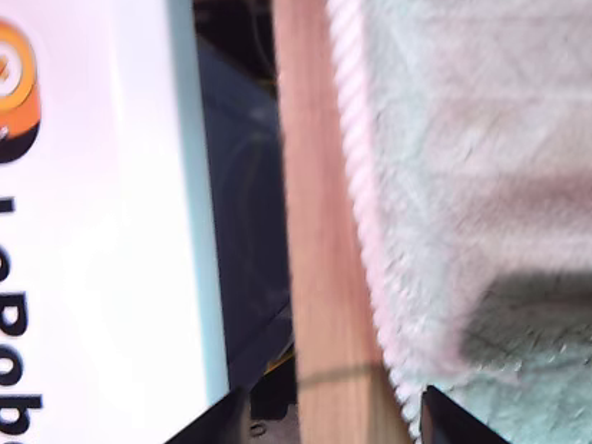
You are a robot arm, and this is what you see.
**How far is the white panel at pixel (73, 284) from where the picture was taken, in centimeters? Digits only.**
21.8

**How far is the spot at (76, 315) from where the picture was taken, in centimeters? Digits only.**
21.9

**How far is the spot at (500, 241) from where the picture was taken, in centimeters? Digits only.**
17.9

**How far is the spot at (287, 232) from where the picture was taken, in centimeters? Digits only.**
20.2

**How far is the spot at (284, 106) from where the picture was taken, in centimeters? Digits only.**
19.9

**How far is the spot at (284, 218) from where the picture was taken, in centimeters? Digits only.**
20.4

